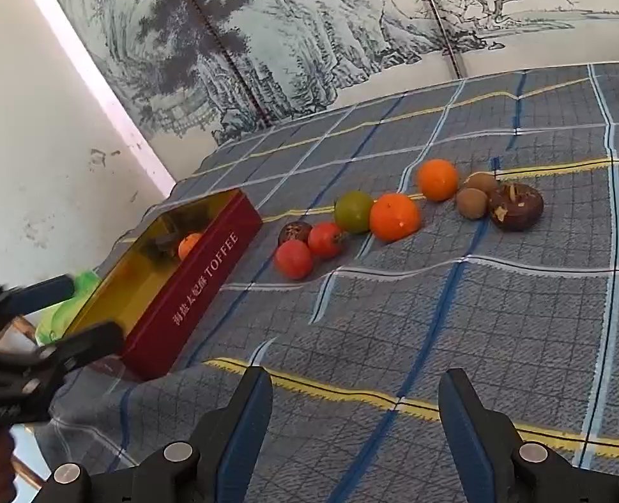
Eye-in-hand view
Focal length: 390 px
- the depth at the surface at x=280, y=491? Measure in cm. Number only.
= 17
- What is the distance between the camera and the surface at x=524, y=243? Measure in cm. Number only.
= 24
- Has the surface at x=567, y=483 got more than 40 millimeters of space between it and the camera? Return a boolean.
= True
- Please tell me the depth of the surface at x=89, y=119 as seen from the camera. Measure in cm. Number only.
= 113
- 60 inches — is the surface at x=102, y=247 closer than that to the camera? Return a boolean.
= True
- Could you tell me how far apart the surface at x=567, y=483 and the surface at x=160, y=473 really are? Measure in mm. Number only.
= 84
